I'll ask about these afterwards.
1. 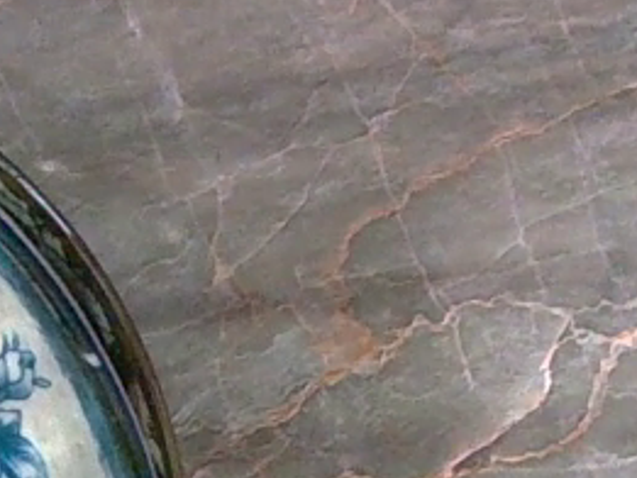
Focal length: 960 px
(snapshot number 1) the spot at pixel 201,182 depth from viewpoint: 15.9 centimeters
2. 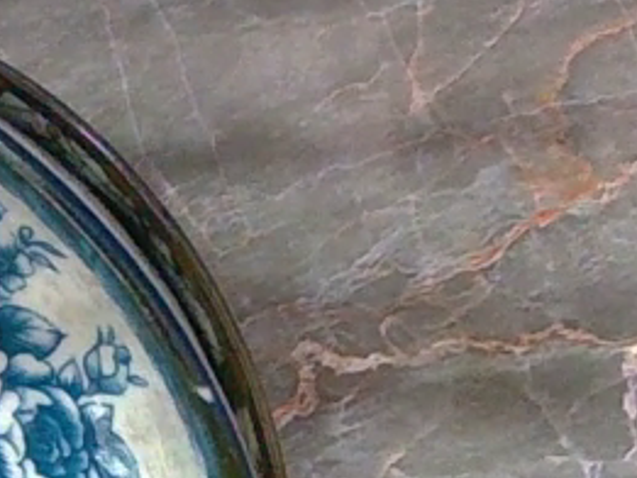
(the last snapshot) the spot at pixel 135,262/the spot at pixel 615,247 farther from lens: The spot at pixel 615,247
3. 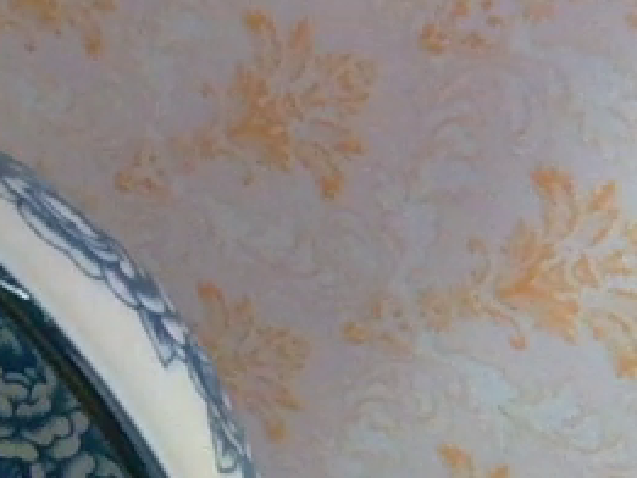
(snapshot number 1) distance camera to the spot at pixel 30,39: 16.1 centimeters
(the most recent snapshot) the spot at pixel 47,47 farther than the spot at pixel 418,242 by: 4.3 centimeters
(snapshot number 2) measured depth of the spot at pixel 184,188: 14.9 centimeters
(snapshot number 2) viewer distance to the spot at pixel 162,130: 14.9 centimeters
